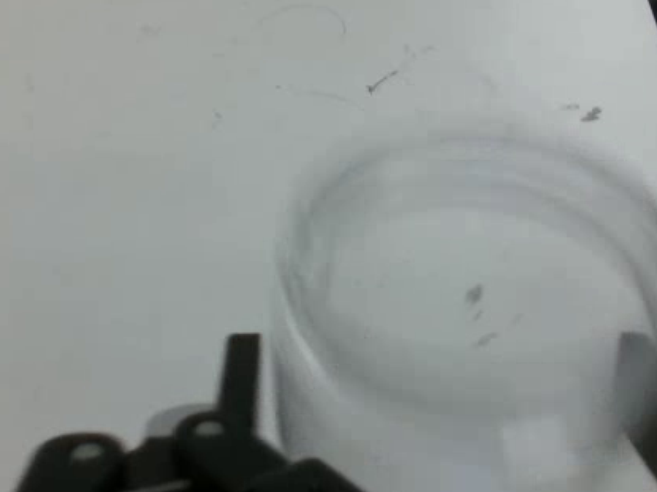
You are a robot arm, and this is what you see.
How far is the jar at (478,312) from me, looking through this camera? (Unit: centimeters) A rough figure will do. I'd say 36 cm.
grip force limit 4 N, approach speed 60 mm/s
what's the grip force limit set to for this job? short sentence The grip force limit is 4 N.
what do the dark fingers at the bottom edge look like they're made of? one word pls Plastic
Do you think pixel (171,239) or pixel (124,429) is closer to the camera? It looks like pixel (124,429) is nearer.
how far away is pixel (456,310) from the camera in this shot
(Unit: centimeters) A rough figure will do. Somewhere near 36 cm.
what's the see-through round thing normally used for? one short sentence It's normally used for holding things like liquids or small items.
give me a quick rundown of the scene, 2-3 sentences A clear, round, open-topped container sits on a white surface marked with dark scuffs and scratches. Black gripper parts show at the lower left, with another dark piece at the right edge. The view is a bit blurry and there's little else around.
